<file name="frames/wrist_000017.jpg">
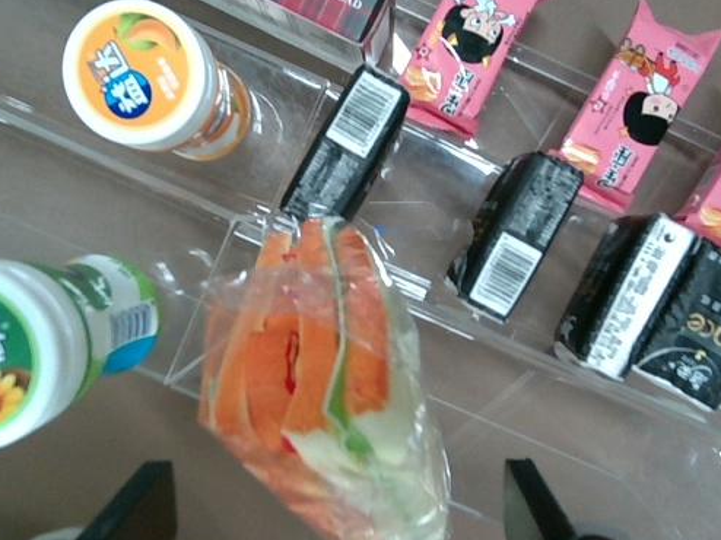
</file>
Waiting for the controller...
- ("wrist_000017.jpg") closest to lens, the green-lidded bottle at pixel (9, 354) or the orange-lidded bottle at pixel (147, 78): The green-lidded bottle.
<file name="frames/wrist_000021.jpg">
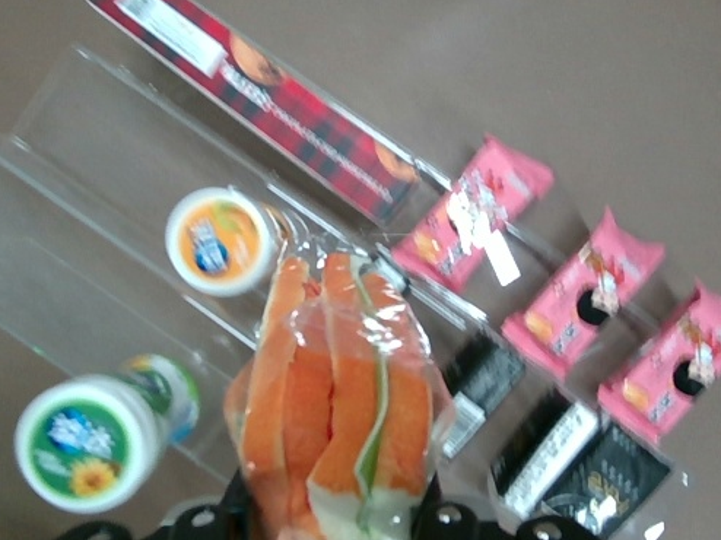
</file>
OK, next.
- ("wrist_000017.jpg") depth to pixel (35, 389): 16cm.
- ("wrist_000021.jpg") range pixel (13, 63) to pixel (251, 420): 47cm.
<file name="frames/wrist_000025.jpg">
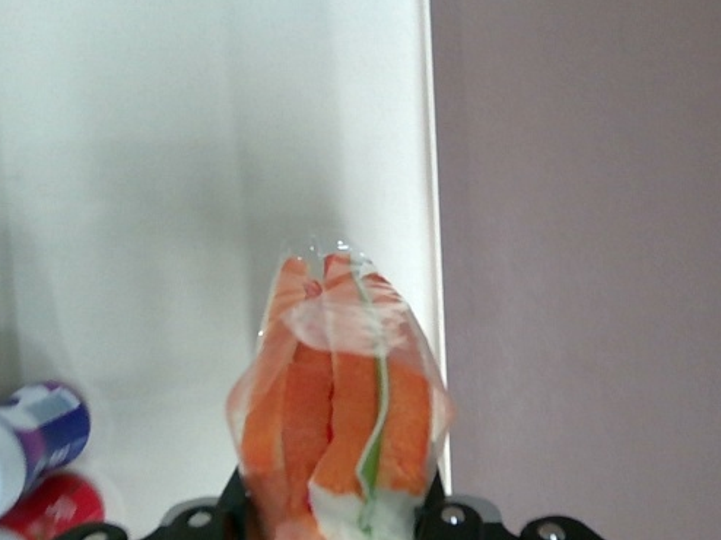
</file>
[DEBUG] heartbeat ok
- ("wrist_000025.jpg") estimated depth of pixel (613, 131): 32cm.
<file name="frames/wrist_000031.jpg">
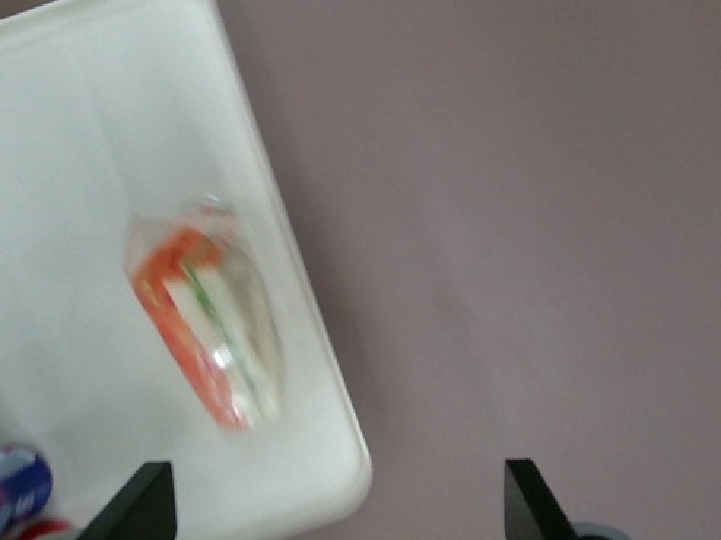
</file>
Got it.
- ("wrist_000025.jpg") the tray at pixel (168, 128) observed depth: 33cm.
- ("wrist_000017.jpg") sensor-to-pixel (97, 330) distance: 19cm.
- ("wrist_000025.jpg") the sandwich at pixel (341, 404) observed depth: 14cm.
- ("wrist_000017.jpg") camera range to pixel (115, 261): 24cm.
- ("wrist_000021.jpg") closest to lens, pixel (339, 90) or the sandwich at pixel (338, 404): The sandwich at pixel (338, 404).
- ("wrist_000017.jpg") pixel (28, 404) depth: 16cm.
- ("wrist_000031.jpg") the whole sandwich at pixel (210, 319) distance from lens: 30cm.
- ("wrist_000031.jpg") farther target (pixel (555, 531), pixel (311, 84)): Pixel (311, 84).
